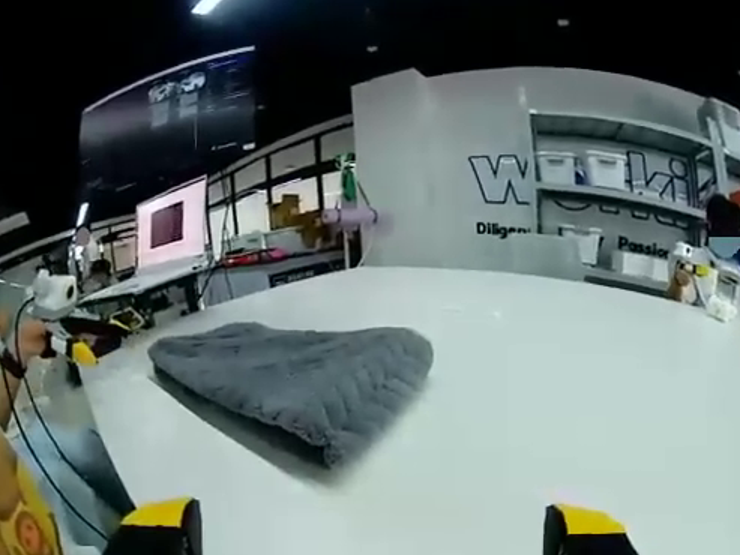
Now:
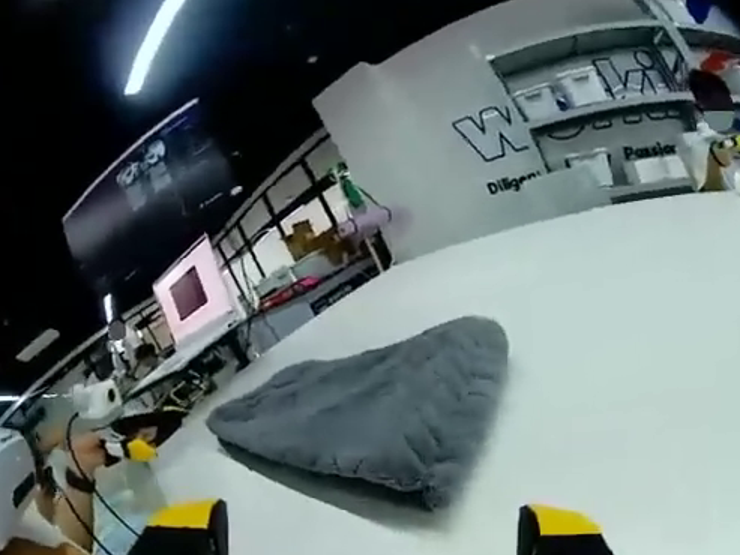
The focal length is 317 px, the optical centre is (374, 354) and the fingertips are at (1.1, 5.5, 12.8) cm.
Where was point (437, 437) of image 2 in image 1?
[348, 410]
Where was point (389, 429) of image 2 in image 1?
[312, 395]
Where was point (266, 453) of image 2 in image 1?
[198, 389]
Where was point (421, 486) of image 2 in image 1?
[324, 443]
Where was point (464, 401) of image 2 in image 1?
[378, 392]
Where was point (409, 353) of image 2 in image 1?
[347, 342]
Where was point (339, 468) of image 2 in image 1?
[262, 414]
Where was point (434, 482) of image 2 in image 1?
[336, 442]
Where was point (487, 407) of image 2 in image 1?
[398, 403]
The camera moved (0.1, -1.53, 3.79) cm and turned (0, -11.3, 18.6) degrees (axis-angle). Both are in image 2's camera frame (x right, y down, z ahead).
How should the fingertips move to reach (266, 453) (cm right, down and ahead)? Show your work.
In image 1: (198, 389)
Lens distortion: significant, but it mostly cancels in the depth
With the camera's turn undone = (198, 389) rotated by (0, 11.3, -18.6) degrees = (290, 427)
Shift in y = 427 − 453 = -26 px
Pixels from centre = 427 − 354 = 73 px
Depth = (focal length × move down − pixels from centre × move ahead) ÷ shift = (317 × (-1.53) − 73 × 3.79) ÷ (-26) = (-485.01 − 276.67) ÷ (-26) = -761.68 ÷ (-26) = 29.3 cm
Right of the camera ≈ -10.8 cm
Down from the camera ≈ 9.9 cm
From the fingertips = (right, down, depth) − fingertips = (-10.8, 9.9, 29.3) − (1.1, 5.5, 12.8) = (-11.9, 4.4, 16.5) cm
Is that point where the fingertips would close? no
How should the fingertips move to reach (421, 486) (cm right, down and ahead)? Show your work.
In image 1: (324, 443)
Lens distortion: too large to triangulate
Depth by eye ≈ 16.2 cm
Right of the camera ≈ 2.5 cm
Down from the camera ≈ 7.2 cm
From the fingertips = (right, down, depth) − fingertips = (2.5, 7.2, 16.2) − (1.1, 5.5, 12.8) = (1.4, 1.7, 3.4) cm
Is that point where the fingertips would close? no
